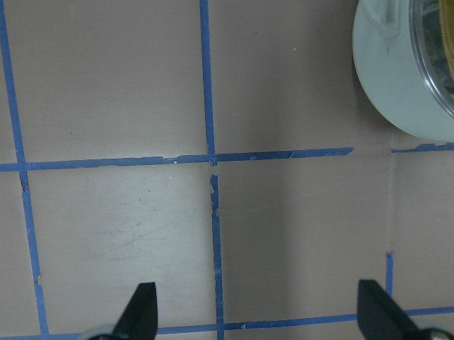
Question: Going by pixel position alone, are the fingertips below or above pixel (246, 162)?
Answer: Below.

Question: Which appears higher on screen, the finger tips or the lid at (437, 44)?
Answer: The lid at (437, 44).

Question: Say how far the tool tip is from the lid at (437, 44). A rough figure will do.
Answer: 27 cm.

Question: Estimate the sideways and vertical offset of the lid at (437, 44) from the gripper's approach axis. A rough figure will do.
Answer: 17 cm to the right / 15 cm up.

